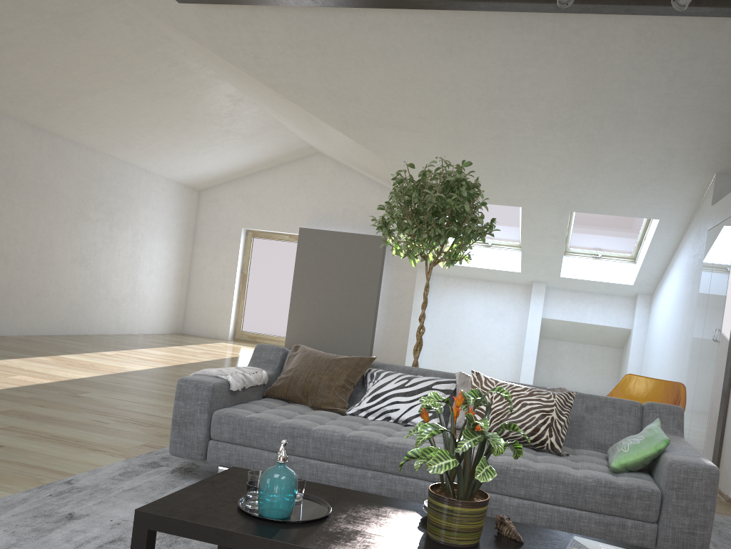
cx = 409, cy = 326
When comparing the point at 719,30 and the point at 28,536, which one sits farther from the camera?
the point at 719,30

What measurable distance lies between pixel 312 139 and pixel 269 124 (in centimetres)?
73

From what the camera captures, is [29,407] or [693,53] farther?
[693,53]

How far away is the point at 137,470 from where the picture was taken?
130 inches

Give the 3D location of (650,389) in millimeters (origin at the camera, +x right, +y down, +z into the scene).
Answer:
(2045, 525, 5370)

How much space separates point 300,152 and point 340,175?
2.68ft

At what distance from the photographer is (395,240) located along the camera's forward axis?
13.2ft

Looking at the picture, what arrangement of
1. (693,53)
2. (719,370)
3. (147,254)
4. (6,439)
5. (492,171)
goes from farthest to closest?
(147,254), (492,171), (693,53), (719,370), (6,439)

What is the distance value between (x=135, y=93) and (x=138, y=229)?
3039mm

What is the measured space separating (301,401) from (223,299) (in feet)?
29.8

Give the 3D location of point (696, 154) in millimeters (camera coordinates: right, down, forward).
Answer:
(2909, -1745, 6421)

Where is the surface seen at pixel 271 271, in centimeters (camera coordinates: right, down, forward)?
(-263, -107, 1212)

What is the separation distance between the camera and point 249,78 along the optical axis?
6890mm

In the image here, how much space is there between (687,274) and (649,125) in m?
2.00

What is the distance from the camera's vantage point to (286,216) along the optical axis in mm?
11831

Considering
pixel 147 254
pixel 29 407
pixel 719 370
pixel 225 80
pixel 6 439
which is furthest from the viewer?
pixel 147 254

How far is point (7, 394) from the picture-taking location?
15.5ft

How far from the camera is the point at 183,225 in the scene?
11.8m

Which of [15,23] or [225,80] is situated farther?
[225,80]

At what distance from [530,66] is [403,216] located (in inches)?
108

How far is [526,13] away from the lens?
5.25 meters

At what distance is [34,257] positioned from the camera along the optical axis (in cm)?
858

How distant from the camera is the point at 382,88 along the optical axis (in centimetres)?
645
